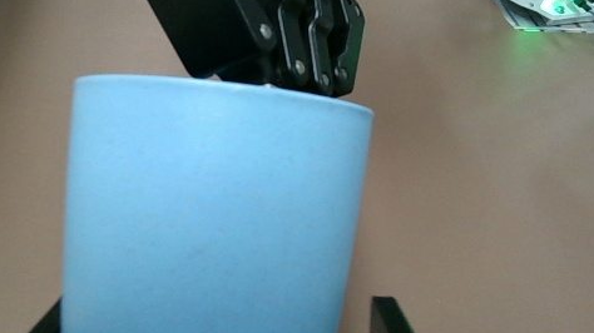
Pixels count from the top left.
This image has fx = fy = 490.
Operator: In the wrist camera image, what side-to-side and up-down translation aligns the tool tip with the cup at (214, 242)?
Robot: left by 0 millimetres; up by 40 millimetres
